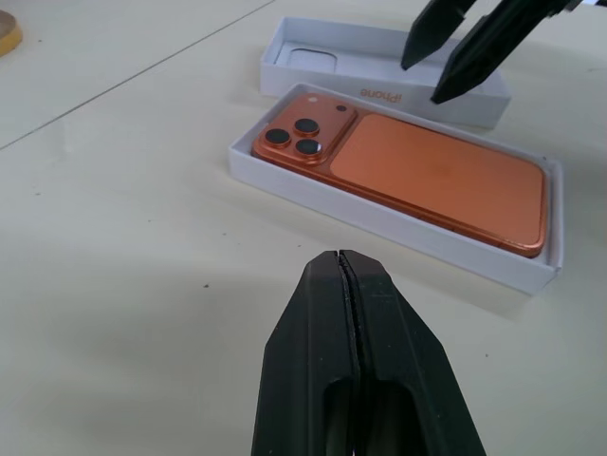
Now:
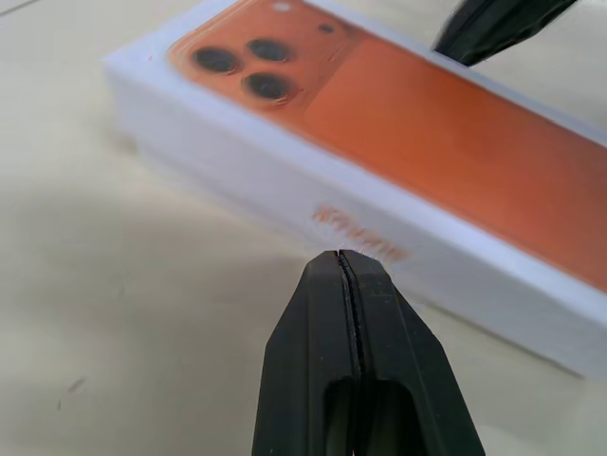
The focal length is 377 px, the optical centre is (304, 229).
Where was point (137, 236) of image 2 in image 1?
[232, 211]
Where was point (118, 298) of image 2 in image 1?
[224, 246]
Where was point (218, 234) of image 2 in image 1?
[283, 210]
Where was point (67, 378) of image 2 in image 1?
[200, 288]
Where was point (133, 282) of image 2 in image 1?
[233, 237]
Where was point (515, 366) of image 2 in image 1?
[491, 288]
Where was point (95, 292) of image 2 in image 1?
[210, 243]
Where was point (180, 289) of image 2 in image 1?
[262, 241]
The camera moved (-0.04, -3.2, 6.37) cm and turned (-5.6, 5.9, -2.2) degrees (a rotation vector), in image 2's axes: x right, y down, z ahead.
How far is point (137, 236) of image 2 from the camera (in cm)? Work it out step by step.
Match in image 1: (232, 211)
Lens distortion: small
With the camera's turn undone = (232, 211) rotated by (5.6, -5.9, 2.2) degrees = (191, 169)
Parallax in y = 169 − 236 = -67 px
Pixels from centre = 169 − 229 = -60 px
Depth = (focal length × move down − pixels from centre × move ahead) ÷ parallax = (377 × (-3.2) − (-60) × 6.37) ÷ (-67) = (-1206.4 − (-382.2)) ÷ (-67) = -824.2 ÷ (-67) = 12.3 cm
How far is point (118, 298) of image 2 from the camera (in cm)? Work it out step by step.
Match in image 1: (224, 246)
Lens distortion: small
With the camera's turn undone = (224, 246) rotated by (5.6, -5.9, 2.2) degrees = (182, 205)
Parallax in y = 205 − 298 = -93 px
Pixels from centre = 205 − 229 = -24 px
Depth = (focal length × move down − pixels from centre × move ahead) ÷ parallax = (377 × (-3.2) − (-24) × 6.37) ÷ (-93) = (-1206.4 − (-152.88)) ÷ (-93) = -1053.52 ÷ (-93) = 11.3 cm
